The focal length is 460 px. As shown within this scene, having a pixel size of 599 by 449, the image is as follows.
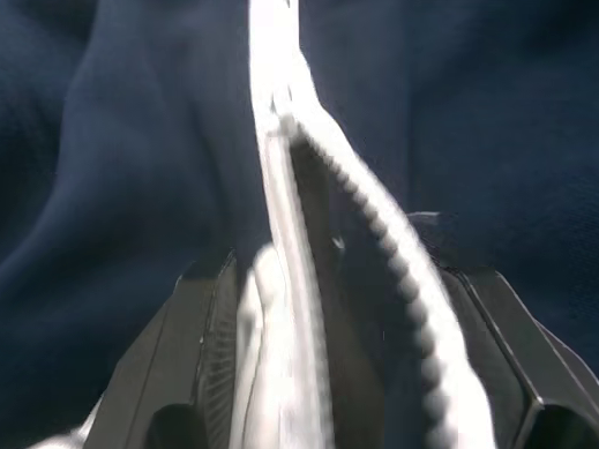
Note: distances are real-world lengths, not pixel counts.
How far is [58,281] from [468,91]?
9.8 centimetres

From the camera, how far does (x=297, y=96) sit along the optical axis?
0.342 feet

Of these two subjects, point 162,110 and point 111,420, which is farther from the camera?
point 162,110

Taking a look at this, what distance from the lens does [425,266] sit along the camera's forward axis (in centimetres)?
6.9

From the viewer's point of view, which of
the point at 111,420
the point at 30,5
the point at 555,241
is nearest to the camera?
the point at 111,420

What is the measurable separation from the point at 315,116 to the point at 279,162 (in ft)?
0.043

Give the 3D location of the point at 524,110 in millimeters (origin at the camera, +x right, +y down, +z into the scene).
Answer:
(49, -25, 102)

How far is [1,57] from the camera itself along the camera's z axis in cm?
10.7

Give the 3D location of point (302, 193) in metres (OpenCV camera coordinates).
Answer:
(0.001, -0.007, 0.097)

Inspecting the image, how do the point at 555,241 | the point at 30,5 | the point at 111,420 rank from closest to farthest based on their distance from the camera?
the point at 111,420
the point at 555,241
the point at 30,5

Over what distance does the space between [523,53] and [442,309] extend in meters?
0.074

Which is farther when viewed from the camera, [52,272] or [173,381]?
[52,272]

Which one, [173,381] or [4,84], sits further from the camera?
[4,84]

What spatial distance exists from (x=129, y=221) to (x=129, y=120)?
0.079 feet

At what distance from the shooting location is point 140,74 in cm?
10.8

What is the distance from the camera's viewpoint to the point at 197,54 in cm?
11.6

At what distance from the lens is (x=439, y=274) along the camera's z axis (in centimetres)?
7.2

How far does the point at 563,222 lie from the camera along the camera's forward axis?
0.275 ft

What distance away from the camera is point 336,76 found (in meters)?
0.112

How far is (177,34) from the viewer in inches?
4.64

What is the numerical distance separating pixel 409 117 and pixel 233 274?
2.15 inches

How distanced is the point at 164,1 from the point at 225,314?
89 millimetres

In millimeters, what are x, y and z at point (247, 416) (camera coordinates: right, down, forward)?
(-9, 35, 81)
